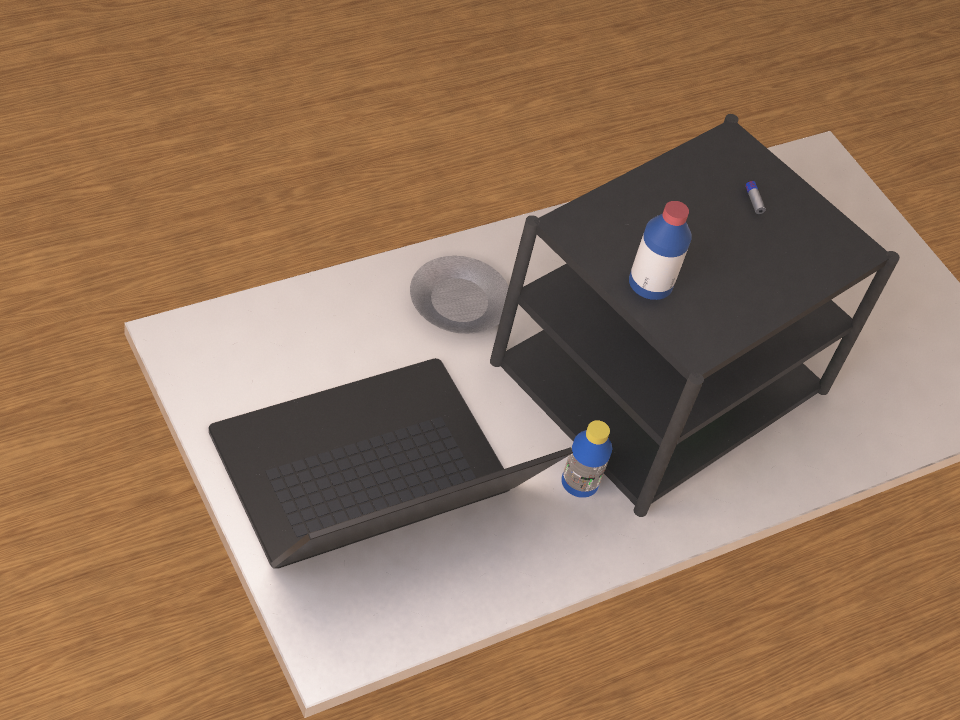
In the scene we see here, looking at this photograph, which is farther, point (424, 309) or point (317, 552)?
point (424, 309)

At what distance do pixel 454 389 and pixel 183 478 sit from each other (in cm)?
110.7

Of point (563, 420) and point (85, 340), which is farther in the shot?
point (85, 340)

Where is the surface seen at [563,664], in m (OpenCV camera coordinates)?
(0.161, 0.587, 3.055)

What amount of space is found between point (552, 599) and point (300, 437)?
40.7 centimetres

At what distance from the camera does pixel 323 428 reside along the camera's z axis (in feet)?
7.13

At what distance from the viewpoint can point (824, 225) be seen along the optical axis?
2160 mm

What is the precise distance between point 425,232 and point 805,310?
1.76 metres

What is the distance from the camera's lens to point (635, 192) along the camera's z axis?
2.14 m

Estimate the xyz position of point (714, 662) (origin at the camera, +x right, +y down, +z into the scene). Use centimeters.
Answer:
(46.0, 59.3, 310.9)

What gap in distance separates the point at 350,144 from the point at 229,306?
162.2 cm

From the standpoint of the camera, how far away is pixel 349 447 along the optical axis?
7.084ft

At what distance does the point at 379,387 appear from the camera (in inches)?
87.90

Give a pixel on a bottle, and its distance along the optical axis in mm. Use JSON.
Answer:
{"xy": [587, 460], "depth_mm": 2117}

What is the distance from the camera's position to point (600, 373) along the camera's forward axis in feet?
6.96

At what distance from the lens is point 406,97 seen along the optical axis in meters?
3.99

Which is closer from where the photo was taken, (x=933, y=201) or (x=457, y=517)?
(x=457, y=517)

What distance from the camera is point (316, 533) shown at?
183.6 centimetres
